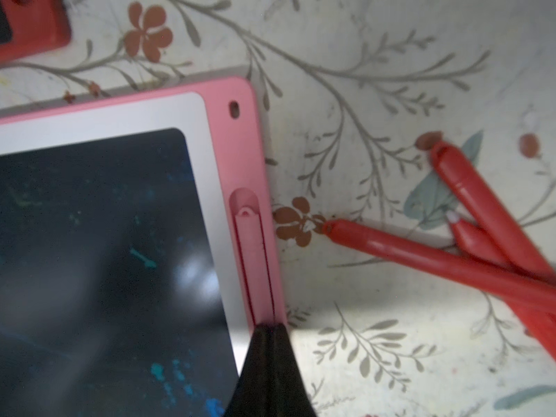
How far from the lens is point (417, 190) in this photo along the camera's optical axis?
0.08m

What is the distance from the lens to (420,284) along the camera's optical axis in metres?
0.09

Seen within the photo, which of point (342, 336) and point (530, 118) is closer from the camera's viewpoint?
point (530, 118)

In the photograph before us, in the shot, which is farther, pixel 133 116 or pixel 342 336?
pixel 342 336

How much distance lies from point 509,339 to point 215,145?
13.5cm

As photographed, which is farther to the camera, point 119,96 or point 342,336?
point 342,336

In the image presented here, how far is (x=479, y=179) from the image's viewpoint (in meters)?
0.08

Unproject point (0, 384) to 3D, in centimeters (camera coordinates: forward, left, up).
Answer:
(11.5, 13.8, -8.2)

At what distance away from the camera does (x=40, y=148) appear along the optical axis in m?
0.08

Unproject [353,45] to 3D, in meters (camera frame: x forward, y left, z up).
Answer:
(0.069, -0.022, 0.045)

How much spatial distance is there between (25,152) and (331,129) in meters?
0.10

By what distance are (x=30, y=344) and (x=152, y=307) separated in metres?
0.07

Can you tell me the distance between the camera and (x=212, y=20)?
6.8 centimetres

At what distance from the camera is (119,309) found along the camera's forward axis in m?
0.10

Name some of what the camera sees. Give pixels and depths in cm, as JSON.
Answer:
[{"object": "pink-framed tablet", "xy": [76, 224], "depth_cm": 8.6}, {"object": "pink stylus", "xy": [253, 260], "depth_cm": 8.8}]

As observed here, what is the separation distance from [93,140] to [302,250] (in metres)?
0.08

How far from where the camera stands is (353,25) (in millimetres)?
67

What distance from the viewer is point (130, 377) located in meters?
0.11
